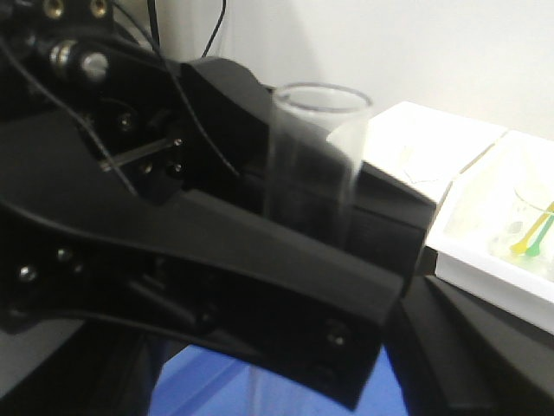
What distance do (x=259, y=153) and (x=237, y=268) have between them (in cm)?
6.5

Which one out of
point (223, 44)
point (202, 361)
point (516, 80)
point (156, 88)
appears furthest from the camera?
point (223, 44)

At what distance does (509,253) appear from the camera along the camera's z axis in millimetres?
490

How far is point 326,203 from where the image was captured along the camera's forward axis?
0.099 m

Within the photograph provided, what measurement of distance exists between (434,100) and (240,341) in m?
0.687

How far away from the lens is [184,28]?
3.306 ft

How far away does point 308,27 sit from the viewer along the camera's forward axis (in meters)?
0.800

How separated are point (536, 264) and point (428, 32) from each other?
1.225 ft

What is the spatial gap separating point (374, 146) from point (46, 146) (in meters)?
0.565

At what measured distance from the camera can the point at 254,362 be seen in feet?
0.256

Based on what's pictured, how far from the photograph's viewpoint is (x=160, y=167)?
13.6cm

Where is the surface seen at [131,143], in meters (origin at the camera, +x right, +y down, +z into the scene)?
(-0.043, -0.016, 0.129)

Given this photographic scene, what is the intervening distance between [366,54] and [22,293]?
73.8 centimetres

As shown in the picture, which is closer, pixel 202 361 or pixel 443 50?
pixel 202 361

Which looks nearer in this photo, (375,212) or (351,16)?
(375,212)

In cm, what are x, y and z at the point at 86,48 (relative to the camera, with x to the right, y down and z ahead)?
(-4.6, -3.6, 10.5)

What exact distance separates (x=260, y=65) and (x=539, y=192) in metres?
0.582

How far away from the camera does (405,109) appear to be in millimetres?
717

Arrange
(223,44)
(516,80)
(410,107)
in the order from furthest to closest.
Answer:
(223,44) > (410,107) > (516,80)

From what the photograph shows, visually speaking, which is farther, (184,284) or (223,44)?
(223,44)

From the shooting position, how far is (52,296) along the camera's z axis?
7.8cm

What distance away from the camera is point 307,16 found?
0.793 metres

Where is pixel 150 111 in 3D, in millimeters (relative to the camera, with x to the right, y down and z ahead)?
(-38, -25, 129)
